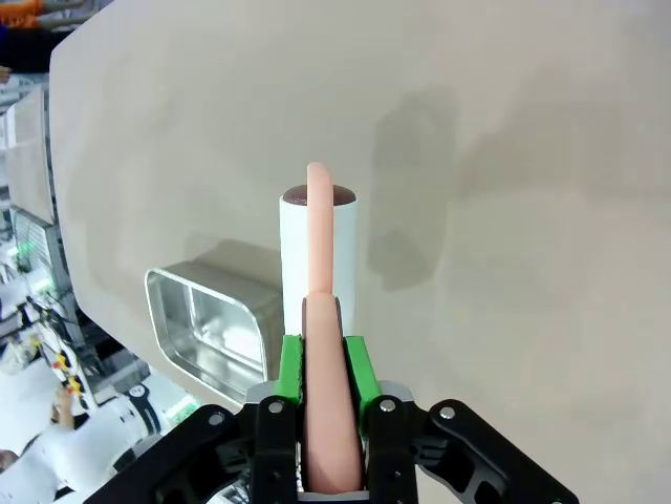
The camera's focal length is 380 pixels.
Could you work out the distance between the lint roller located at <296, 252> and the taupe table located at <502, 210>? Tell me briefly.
About 13.8 centimetres, straight-line.

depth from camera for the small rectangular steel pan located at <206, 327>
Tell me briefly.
The camera is 45.3 centimetres from the small rectangular steel pan located at <206, 327>.

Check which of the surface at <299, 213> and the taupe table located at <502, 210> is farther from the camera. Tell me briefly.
The more distant is the taupe table located at <502, 210>.

